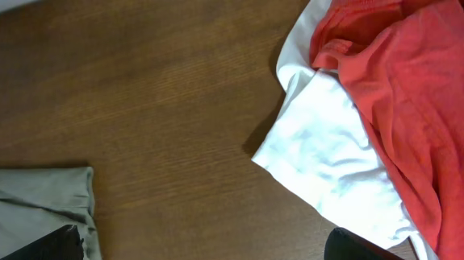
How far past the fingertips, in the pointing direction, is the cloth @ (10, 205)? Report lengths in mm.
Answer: 158 millimetres.
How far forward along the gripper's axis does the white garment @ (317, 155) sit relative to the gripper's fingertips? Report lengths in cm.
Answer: 13.8 centimetres.
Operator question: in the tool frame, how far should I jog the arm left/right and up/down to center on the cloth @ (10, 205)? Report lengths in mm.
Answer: Left: 213 millimetres, down: 109 millimetres.
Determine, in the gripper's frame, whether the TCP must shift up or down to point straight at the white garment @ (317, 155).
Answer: Down.
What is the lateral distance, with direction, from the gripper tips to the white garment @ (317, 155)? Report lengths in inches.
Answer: Right: 4.0 inches.
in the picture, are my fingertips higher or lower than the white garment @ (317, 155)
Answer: Lower.
